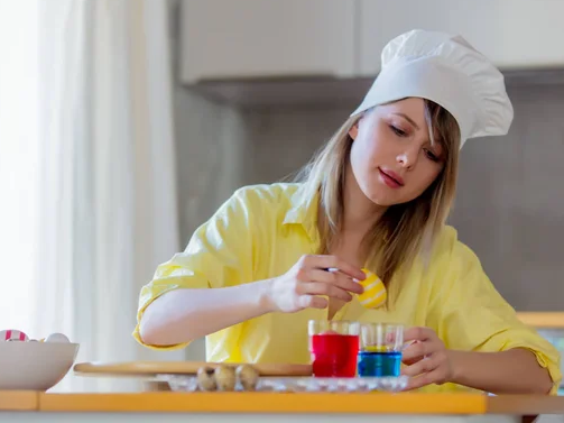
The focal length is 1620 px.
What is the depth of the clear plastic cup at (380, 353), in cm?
242.2
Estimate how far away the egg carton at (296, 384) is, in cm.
220.6
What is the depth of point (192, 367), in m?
2.31
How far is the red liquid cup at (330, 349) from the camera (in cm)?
243.0
